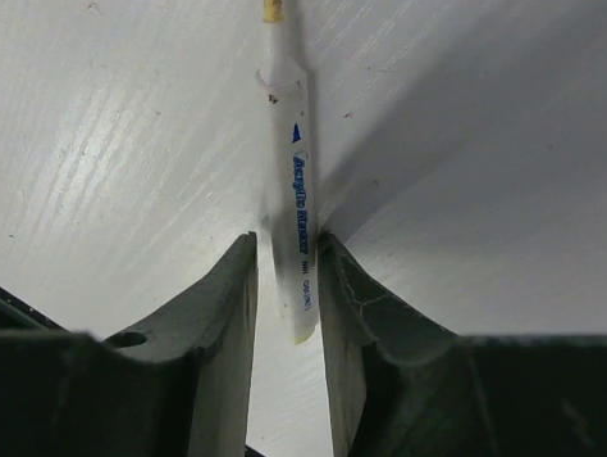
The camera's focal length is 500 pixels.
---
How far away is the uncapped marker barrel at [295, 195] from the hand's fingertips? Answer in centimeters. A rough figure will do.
2 cm
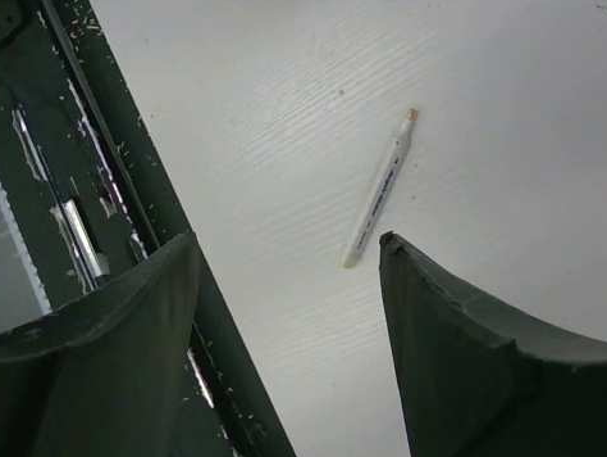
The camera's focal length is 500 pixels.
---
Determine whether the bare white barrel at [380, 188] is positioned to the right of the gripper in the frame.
Yes
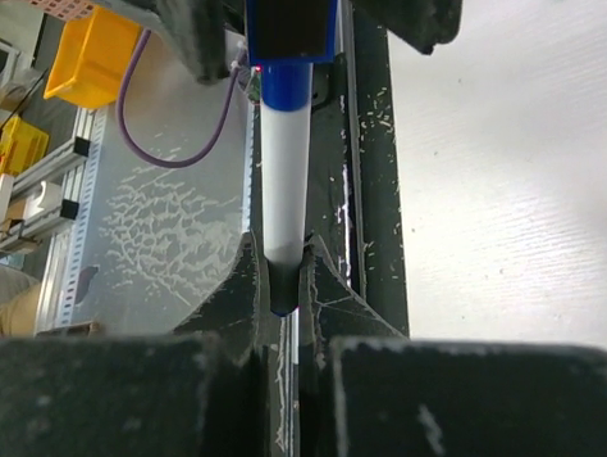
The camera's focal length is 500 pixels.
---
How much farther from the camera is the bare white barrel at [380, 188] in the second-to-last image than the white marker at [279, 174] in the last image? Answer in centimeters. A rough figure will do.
22 cm
